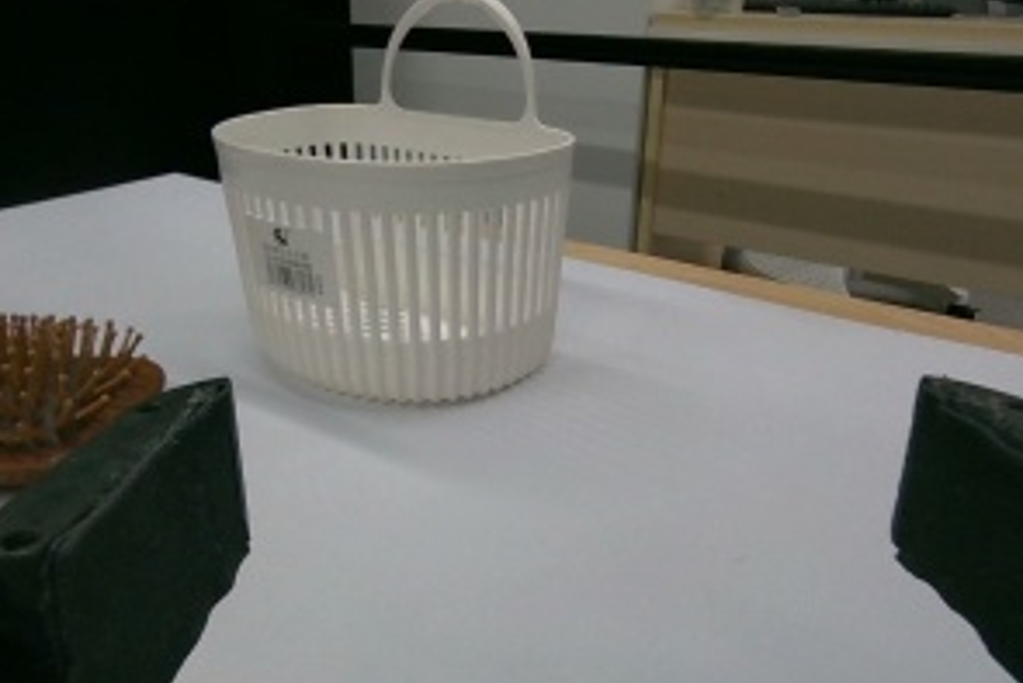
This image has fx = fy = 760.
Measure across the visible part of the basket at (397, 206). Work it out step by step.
True size ≈ 13.6 cm
Opposite edges: (238, 238), (567, 170)
Apparent size = √((567 − 238)² + (238 − 170)²) = 336 px
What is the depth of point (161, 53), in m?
1.48
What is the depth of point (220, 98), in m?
1.59
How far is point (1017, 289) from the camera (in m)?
1.26
